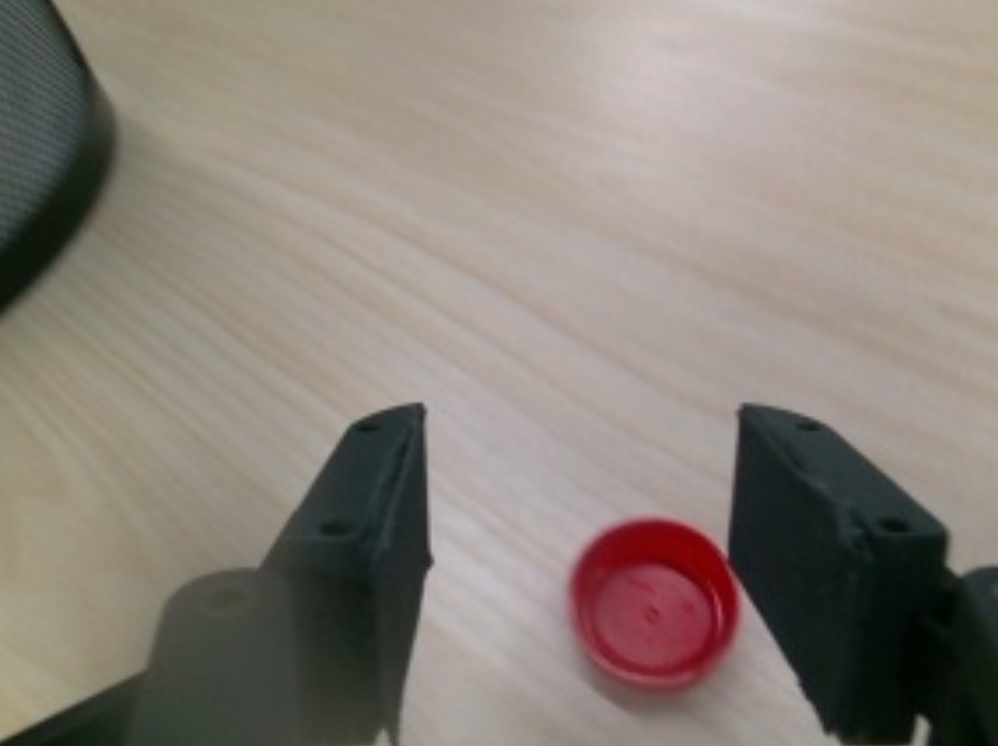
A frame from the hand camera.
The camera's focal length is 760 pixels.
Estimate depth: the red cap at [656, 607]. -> 6.0 in
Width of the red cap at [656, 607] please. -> 1.3 in
